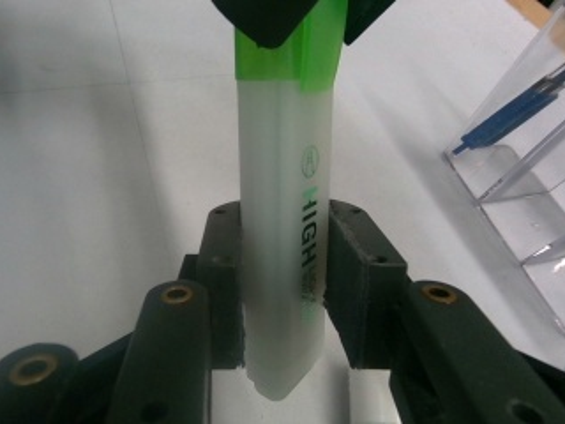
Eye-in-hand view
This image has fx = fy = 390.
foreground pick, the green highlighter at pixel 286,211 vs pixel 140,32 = green highlighter at pixel 286,211
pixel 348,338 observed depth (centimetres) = 8
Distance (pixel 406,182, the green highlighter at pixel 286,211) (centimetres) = 17
